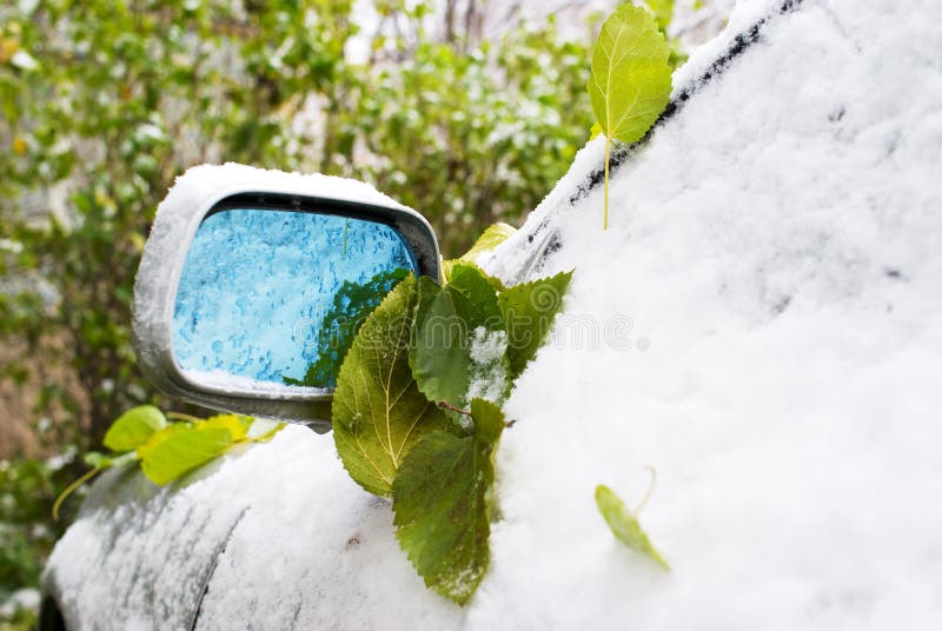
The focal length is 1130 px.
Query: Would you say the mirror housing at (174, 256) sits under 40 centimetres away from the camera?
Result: No
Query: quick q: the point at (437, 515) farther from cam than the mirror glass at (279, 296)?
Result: No
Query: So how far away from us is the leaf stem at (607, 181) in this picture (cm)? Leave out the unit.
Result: 73
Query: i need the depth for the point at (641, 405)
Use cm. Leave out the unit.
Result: 64
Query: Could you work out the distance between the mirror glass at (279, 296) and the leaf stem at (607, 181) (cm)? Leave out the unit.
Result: 24
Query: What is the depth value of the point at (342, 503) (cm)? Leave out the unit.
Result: 78
